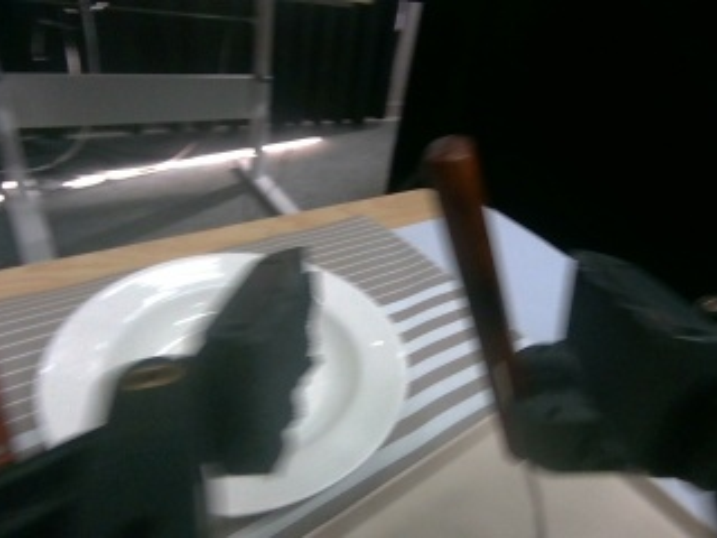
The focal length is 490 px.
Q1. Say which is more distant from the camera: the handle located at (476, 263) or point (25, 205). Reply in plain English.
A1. Of the handle located at (476, 263) and point (25, 205), the one with the larger depth is point (25, 205).

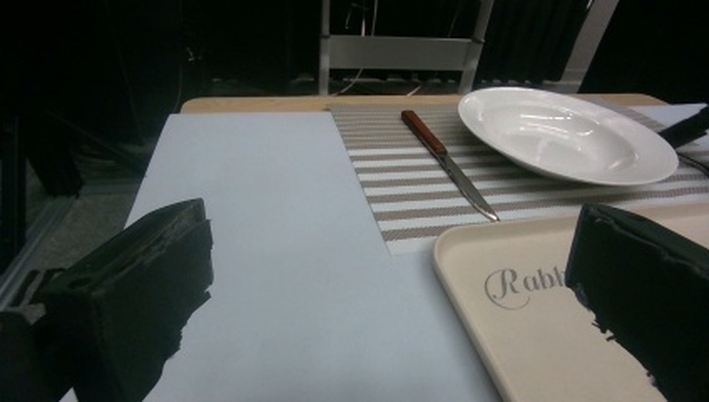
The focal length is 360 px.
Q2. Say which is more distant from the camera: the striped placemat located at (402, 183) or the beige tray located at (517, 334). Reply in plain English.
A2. Of the striped placemat located at (402, 183) and the beige tray located at (517, 334), the one with the larger depth is the striped placemat.

